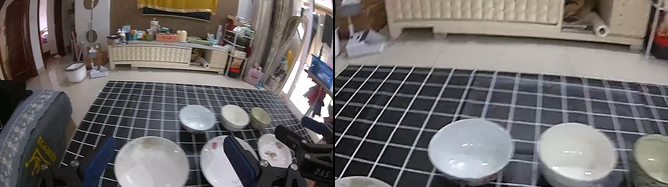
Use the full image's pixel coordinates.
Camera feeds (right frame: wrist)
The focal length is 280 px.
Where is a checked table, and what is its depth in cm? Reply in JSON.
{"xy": [405, 111], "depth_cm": 51.7}
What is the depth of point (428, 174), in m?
0.40
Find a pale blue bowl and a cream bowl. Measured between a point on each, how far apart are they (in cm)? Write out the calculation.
Pale blue bowl: pixel (471, 150), depth ≈ 41.4 cm
Cream bowl: pixel (577, 154), depth ≈ 40.9 cm
Gap in the image plane ≈ 15.9 cm
Depth gap = 41.4 - 40.9 = 0.5 cm
Distance = sqrt(gap in the image plane^2 + depth gap^2) = sqrt(15.9^2 + 0.5^2) = 15.9 cm
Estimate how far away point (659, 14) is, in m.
1.48
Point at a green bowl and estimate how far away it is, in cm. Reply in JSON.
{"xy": [661, 163], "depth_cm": 38.8}
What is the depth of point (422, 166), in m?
0.41
